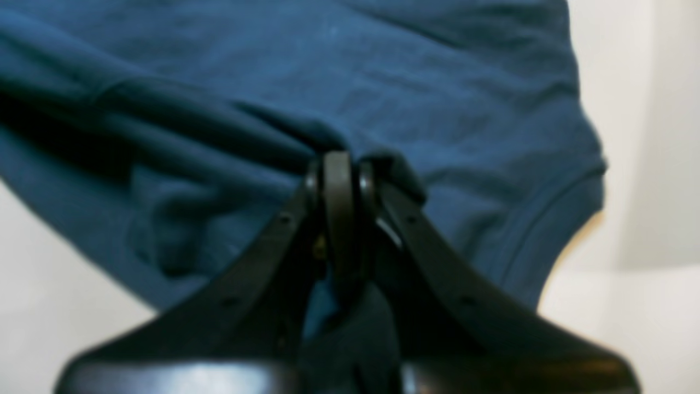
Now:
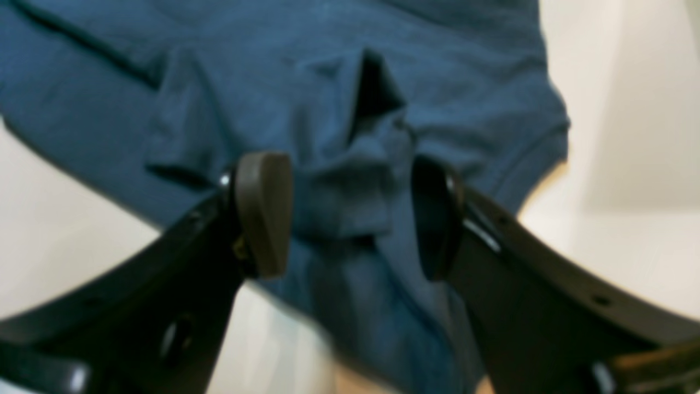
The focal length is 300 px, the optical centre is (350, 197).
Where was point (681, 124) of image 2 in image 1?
out of view
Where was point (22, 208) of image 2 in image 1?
[5, 251]
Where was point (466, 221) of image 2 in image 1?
on the gripper
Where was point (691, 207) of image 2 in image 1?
out of view
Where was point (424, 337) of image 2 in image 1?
out of view
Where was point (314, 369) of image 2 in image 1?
out of view
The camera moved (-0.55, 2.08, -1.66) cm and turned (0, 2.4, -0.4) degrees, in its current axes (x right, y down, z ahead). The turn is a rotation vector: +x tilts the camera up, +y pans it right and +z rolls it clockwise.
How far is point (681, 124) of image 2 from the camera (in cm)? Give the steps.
In image 1: out of view, so can't triangulate
Estimated depth ≈ 22.7 cm
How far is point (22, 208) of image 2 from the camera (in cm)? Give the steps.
In image 1: (5, 251)
Lens distortion: too large to triangulate
Estimated depth ≈ 16.1 cm
